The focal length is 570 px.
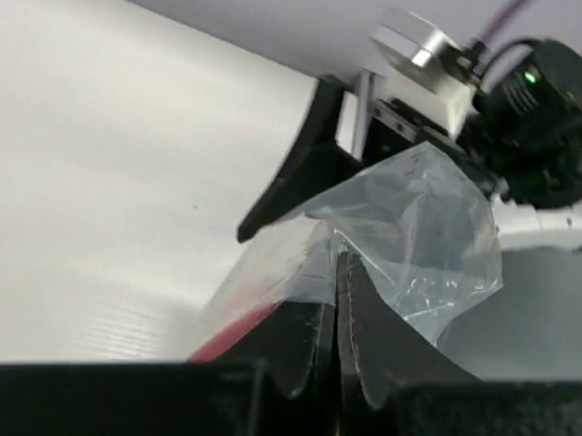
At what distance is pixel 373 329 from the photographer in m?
0.092

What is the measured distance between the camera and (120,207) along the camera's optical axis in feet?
1.910

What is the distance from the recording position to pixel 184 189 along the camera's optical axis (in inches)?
24.30

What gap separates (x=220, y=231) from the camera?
0.610 metres

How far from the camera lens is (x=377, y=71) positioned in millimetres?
805

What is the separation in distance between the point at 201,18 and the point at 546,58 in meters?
0.529

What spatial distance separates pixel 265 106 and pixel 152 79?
0.139m

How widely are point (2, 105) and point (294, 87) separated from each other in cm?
34.0

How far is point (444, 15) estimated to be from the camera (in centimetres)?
70.1

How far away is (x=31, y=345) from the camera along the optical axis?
49.9 centimetres

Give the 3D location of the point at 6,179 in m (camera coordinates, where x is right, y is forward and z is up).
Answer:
(-0.268, 0.553, 0.037)

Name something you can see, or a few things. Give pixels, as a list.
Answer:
- red pepper (224, 336)

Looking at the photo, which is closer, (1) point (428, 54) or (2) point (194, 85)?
(1) point (428, 54)

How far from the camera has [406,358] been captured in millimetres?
80

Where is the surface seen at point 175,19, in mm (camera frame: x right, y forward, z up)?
(-151, 745, 260)

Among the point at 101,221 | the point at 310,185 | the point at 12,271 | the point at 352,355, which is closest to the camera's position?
the point at 352,355

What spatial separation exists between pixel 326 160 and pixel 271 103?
347mm
